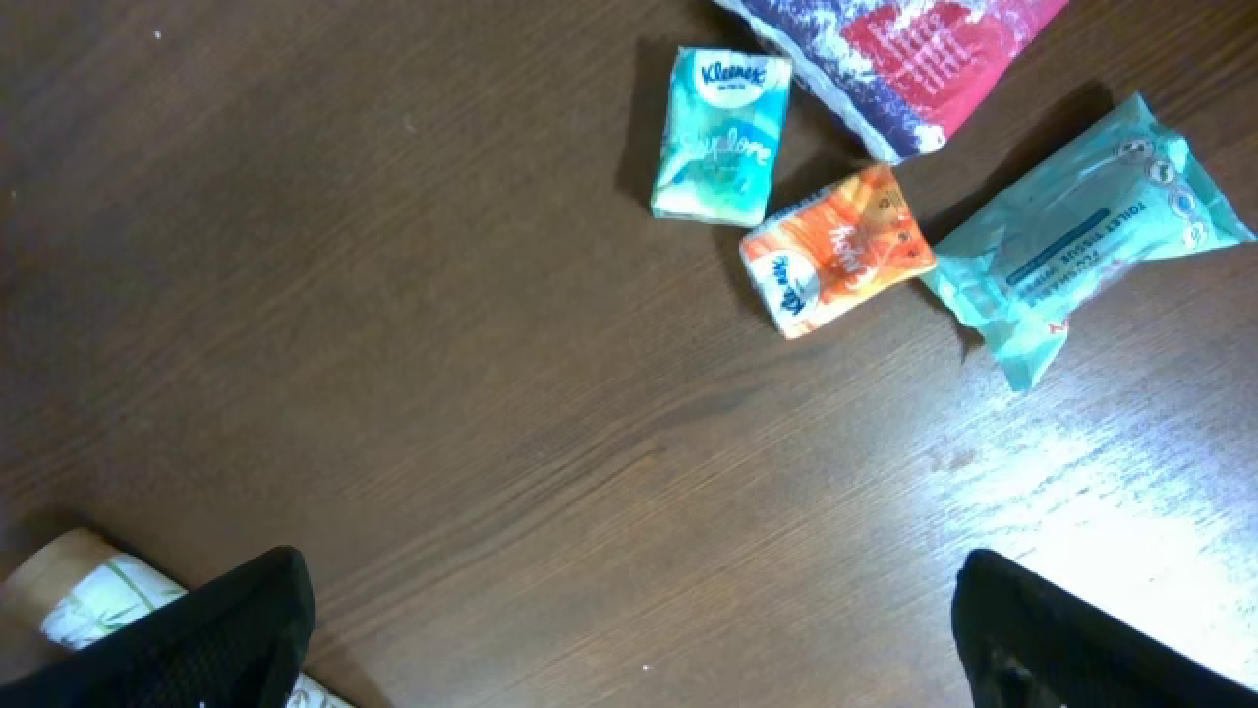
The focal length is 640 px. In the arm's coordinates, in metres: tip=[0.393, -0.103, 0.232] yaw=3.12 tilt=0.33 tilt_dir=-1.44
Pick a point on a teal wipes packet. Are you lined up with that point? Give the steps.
Teal wipes packet: at (1121, 205)
Where the gripper would land: (649, 371)
Gap right in the picture ≈ 0.201 m
Gap up in the picture ≈ 0.080 m
Picture right, in the arm's axes = (cos(yaw), sin(yaw)) = (cos(3.12), sin(3.12)) = (-1.000, 0.022)
Picture up, in the arm's axes = (-sin(yaw), cos(yaw)) = (-0.022, -1.000)
Move = gap right · picture right + gap up · picture up = 0.201 · (-1.000, 0.022) + 0.080 · (-0.022, -1.000) = (-0.203, -0.076) m
Target = tip + move = (0.393, -0.103) + (-0.203, -0.076) = (0.190, -0.179) m
Length of the move = √((-0.203)² + (-0.076)²) = 0.217 m
Lined up (within 0.02 m)? 0.217 ≥ 0.02, so no
